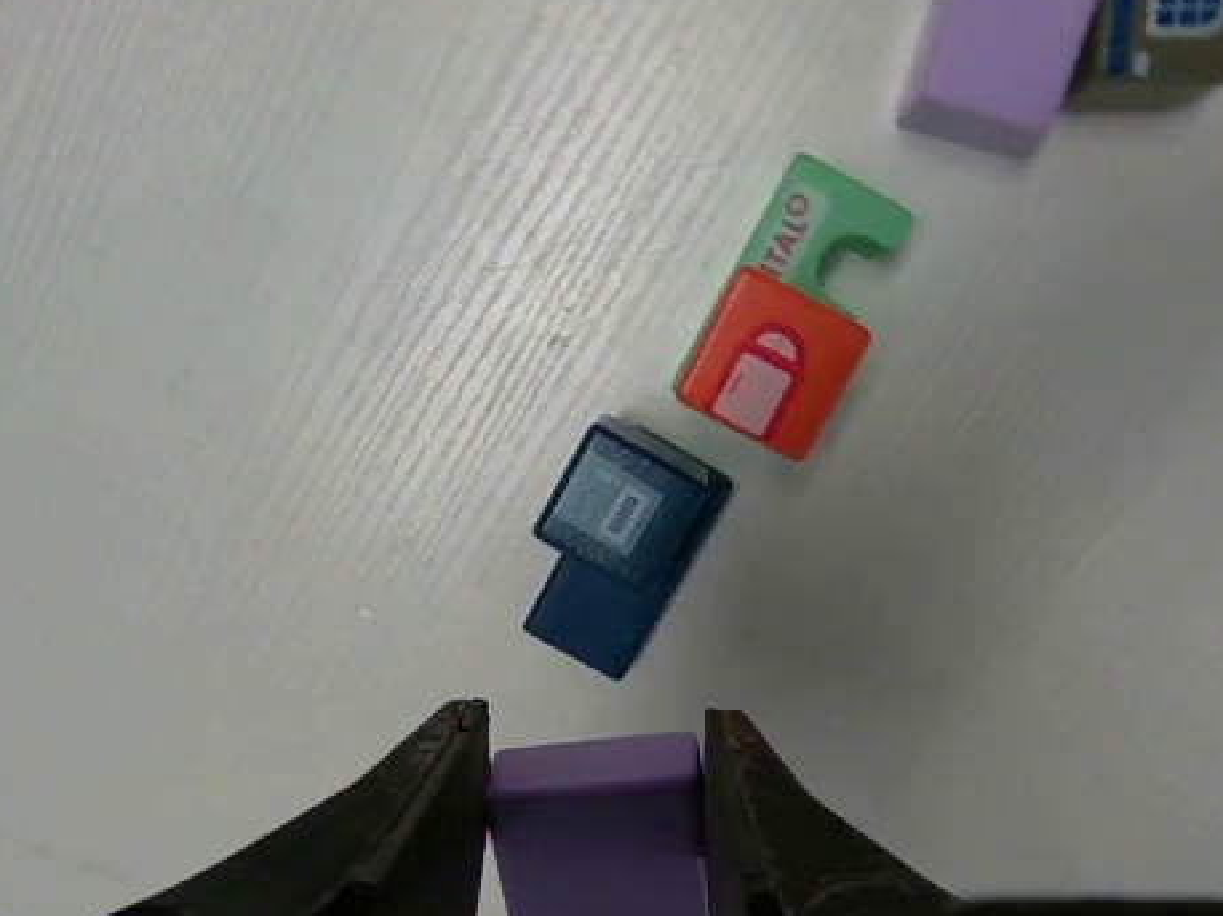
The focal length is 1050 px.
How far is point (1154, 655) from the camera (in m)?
0.278
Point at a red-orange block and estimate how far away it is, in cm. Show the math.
Location: (775, 361)
Endpoints: (737, 429), (807, 297)
Size in the image = sqrt((807 - 737)^2 + (429 - 297)^2) = 149 px
True size ≈ 2.9 cm
Distance = focal length * true size / size in the image = 1050 * 2.9 / 149 = 20.4 cm
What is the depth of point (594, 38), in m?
0.250
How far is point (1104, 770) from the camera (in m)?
0.287
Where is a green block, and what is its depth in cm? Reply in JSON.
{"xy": [823, 214], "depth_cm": 22.8}
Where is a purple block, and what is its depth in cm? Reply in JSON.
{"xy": [591, 818], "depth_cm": 14.3}
